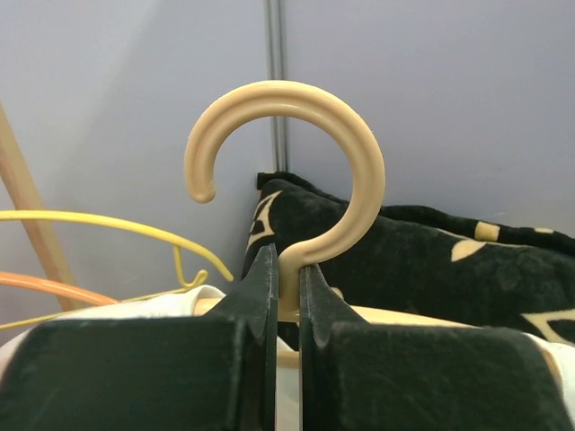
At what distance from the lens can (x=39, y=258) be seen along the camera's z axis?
1.115ft

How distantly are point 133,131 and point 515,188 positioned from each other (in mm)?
621

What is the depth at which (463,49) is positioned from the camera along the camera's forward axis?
1.759 ft

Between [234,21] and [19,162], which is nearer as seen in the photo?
[19,162]

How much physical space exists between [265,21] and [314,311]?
0.746m

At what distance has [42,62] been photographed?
1.441ft

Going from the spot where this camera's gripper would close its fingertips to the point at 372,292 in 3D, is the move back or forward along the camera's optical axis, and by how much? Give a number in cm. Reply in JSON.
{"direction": "forward", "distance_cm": 37.0}

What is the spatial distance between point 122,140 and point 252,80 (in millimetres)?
298

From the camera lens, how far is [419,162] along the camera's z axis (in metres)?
0.643

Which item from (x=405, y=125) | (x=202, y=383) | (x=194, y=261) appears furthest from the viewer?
(x=194, y=261)

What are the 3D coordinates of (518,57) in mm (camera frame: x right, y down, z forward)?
(326, -232, 500)

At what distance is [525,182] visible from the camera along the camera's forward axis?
55.5cm

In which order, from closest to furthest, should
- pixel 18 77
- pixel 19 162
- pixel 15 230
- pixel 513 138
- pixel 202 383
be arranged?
1. pixel 202 383
2. pixel 19 162
3. pixel 18 77
4. pixel 15 230
5. pixel 513 138

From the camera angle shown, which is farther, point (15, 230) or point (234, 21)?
point (234, 21)

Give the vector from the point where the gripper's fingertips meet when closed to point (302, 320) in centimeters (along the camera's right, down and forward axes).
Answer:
(0.3, 0.5, -6.9)

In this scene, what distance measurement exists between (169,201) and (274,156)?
0.936ft

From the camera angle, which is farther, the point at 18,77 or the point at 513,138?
the point at 513,138

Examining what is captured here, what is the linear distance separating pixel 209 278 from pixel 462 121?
57.9cm

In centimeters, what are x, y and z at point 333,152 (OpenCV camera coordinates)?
(8.7, -14.3, 75.2)

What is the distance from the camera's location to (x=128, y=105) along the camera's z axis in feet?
1.758

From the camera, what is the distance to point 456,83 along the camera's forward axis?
55.8 cm

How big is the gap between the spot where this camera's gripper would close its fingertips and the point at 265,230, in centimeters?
52.3

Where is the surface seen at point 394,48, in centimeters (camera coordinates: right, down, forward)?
(17.4, -29.0, 59.5)

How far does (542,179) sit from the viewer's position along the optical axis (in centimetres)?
54.0

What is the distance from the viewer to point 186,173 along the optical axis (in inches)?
4.55

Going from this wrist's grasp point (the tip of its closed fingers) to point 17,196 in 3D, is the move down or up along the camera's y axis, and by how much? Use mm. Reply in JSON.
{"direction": "up", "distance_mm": 38}

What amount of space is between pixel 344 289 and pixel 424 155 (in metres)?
0.288
